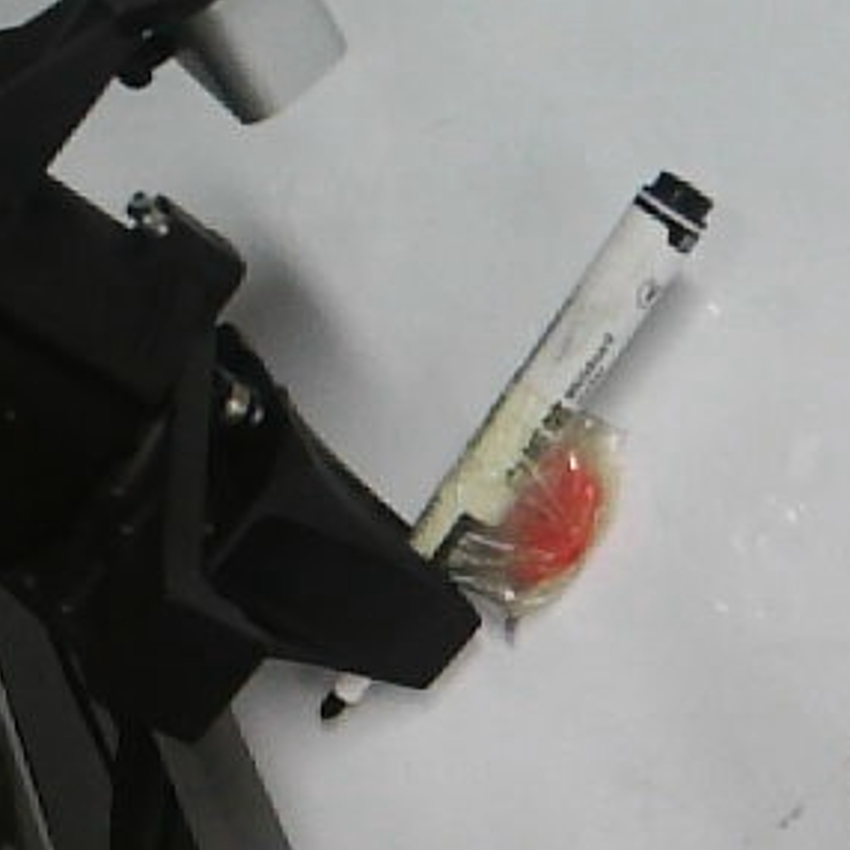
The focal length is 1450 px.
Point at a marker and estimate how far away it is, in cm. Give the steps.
Position in the image: (658, 230)
Opposite edges: (440, 554), (689, 185)
Span in the image = √((689 - 440)² + (554 - 185)²) = 445 px
Physical span ≈ 9.2 cm
Distance = focal length × physical span / span in the image = 1450 × 9.2 / 445 = 30.0 cm
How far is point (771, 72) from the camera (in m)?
0.320
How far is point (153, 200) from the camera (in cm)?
25.3
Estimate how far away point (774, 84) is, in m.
0.318
